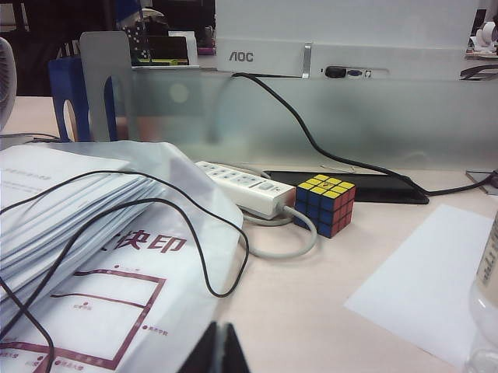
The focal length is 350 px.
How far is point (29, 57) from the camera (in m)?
1.792
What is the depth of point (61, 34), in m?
1.823
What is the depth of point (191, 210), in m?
0.428
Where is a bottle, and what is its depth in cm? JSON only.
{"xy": [483, 299], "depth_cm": 22.4}
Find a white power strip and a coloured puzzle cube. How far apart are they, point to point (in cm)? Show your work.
White power strip: pixel (263, 197), depth ≈ 46.5 cm
Coloured puzzle cube: pixel (324, 197), depth ≈ 43.7 cm
Offset in the image plane ≈ 7.5 cm
Depth offset = 46.5 - 43.7 = 2.8 cm
Total distance = √(offset in the image plane² + depth offset²) = √(7.5² + 2.8²) = 8.0 cm
